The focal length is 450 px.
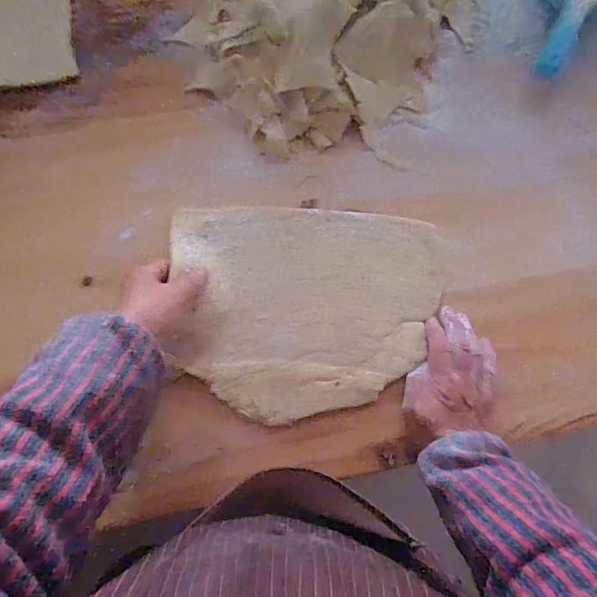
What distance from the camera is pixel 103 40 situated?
1.982ft

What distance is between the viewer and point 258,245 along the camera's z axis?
52.8cm

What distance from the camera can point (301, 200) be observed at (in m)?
0.554

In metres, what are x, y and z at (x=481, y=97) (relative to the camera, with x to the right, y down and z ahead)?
(0.229, -0.252, 0.570)

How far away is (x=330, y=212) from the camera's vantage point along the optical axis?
0.540m

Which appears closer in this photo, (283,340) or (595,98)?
(283,340)

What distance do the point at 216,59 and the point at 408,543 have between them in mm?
551

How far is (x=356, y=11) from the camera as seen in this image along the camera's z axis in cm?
51.2

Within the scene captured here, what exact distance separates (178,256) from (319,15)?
31.0 centimetres

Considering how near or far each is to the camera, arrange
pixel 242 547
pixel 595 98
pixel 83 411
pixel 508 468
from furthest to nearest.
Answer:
pixel 595 98 > pixel 508 468 > pixel 83 411 > pixel 242 547

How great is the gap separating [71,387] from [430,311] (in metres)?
0.364

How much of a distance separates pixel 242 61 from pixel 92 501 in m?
0.482

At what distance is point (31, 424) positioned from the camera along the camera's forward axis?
1.032ft

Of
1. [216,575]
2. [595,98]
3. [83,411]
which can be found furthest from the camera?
[595,98]

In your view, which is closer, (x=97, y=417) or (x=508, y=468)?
(x=97, y=417)

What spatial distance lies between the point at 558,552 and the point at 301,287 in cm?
33.0

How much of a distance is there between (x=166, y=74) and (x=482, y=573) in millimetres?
657

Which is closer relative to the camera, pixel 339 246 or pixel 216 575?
pixel 216 575

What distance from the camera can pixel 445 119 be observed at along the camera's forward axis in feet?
1.868

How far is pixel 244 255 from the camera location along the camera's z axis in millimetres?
523

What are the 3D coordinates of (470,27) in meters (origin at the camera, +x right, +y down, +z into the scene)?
(0.226, -0.356, 0.597)

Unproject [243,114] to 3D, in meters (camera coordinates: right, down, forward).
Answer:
(-0.066, -0.220, 0.545)

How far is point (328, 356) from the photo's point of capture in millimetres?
502
